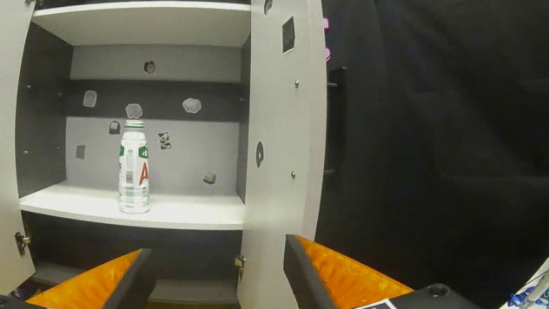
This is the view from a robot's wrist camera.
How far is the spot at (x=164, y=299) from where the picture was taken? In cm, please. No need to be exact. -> 51 cm
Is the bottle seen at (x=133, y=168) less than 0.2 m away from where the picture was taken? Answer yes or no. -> No
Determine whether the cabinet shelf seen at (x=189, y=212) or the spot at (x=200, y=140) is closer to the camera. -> The cabinet shelf seen at (x=189, y=212)
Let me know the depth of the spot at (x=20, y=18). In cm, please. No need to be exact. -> 29 cm
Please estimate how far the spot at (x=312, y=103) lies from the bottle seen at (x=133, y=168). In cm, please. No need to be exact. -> 40 cm
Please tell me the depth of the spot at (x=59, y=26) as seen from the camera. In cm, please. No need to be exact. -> 43 cm
